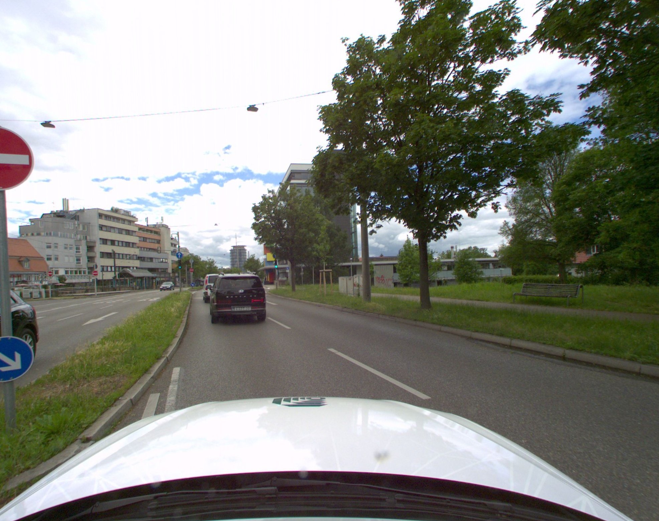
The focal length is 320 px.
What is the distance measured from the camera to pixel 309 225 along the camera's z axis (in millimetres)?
26511

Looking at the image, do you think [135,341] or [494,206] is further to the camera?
[494,206]

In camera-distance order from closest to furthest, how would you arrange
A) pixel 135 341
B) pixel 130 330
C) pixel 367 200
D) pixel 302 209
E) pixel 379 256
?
pixel 135 341 → pixel 130 330 → pixel 367 200 → pixel 302 209 → pixel 379 256

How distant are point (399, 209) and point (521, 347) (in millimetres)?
5366

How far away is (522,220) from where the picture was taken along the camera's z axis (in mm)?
44182

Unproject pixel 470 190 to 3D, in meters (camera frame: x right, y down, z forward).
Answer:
(4.23, -2.10, 10.56)

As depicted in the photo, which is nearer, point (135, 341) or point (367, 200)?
point (135, 341)

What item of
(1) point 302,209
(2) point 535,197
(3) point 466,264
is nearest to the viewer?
(1) point 302,209

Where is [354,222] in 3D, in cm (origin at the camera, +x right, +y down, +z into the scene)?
(102, -164, 1471)

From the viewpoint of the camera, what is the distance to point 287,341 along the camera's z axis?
7.61 meters

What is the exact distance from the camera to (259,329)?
9.37 m

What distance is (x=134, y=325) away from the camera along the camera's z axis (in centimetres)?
910

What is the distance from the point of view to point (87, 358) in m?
4.70

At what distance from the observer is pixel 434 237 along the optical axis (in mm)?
11721

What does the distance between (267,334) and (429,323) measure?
4.54m

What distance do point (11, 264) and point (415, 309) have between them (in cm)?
7511

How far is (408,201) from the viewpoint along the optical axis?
12593mm

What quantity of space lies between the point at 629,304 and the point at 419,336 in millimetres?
9046

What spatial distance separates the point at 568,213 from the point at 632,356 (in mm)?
30371

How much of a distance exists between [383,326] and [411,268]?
4189 cm

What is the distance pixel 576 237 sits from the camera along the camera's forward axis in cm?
3007

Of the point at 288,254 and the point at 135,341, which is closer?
the point at 135,341

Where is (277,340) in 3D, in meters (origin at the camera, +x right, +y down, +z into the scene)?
(-1.28, 1.87, 7.56)
